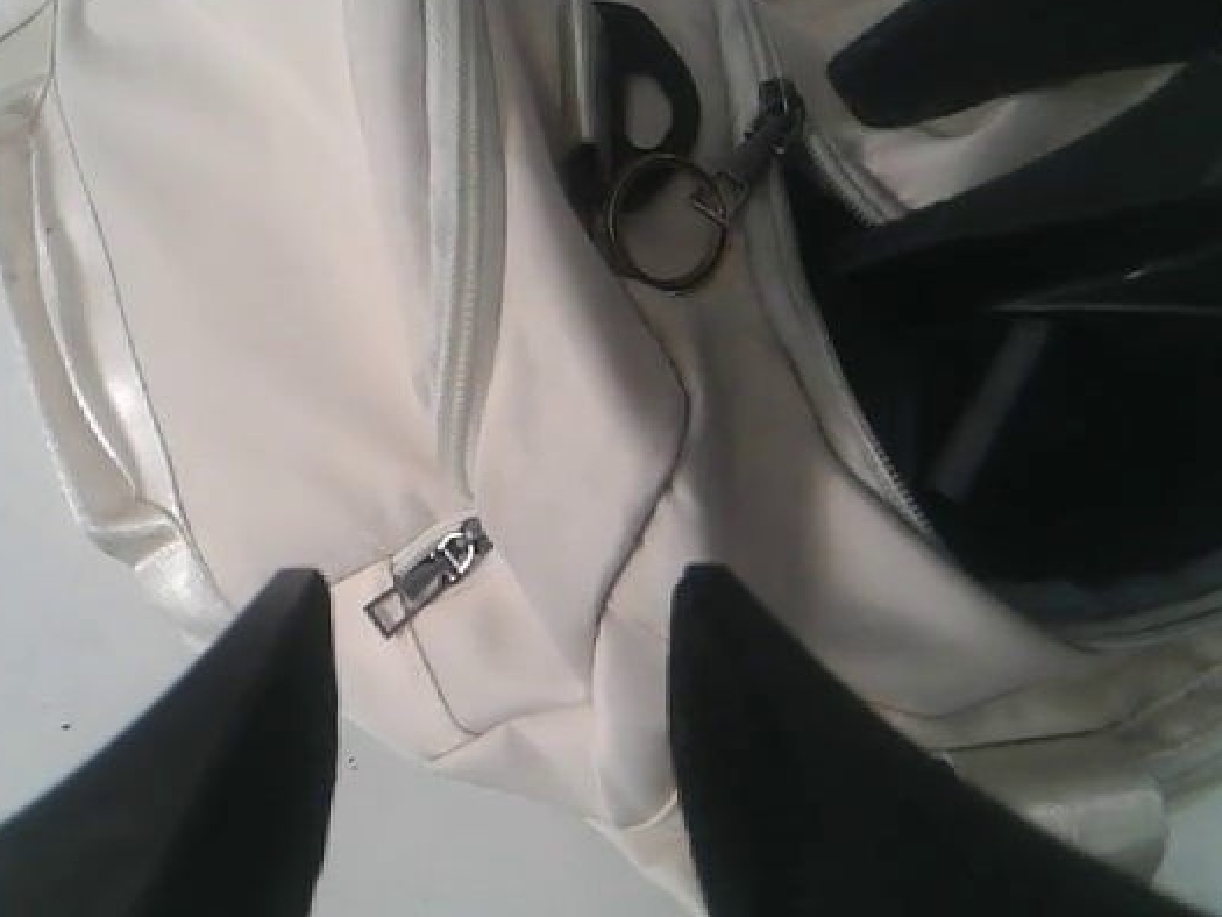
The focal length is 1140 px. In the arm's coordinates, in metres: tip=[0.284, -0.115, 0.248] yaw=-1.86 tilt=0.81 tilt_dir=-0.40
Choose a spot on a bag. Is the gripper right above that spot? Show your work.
Bag: at (336, 324)
Where the gripper would land: (392, 803)
Gap right in the image ≈ -0.023 m
Gap up in the image ≈ 0.112 m
Image right, in the arm's axes = (cos(yaw), sin(yaw)) = (cos(-1.86), sin(-1.86)) = (-0.285, -0.958)
Image up, in the arm's axes = (-sin(yaw), cos(yaw)) = (0.958, -0.285)
Move = gap right × image right + gap up × image up = -0.023 × (-0.285, -0.958) + 0.112 × (0.958, -0.285) = (0.114, -0.010) m
New position = tip + move = (0.284, -0.115) + (0.114, -0.010) = (0.398, -0.125) m
Distance to move = √(0.114² + (-0.010)²) = 0.114 m
Lined up (within 0.02 m)? 0.114 ≥ 0.02, so no
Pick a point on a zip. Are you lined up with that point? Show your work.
Zip: at (455, 552)
Where the gripper would land: (392, 803)
Gap right in the image ≈ 0.011 m
Gap up in the image ≈ 0.055 m
Image right, in the arm's axes = (cos(yaw), sin(yaw)) = (cos(-1.86), sin(-1.86)) = (-0.285, -0.958)
Image up, in the arm's axes = (-sin(yaw), cos(yaw)) = (0.958, -0.285)
Move = gap right × image right + gap up × image up = 0.011 × (-0.285, -0.958) + 0.055 × (0.958, -0.285) = (0.050, -0.026) m
New position = tip + move = (0.284, -0.115) + (0.050, -0.026) = (0.334, -0.141) m
Distance to move = √(0.050² + (-0.026)²) = 0.056 m
Lined up (within 0.02 m)? 0.056 ≥ 0.02, so no
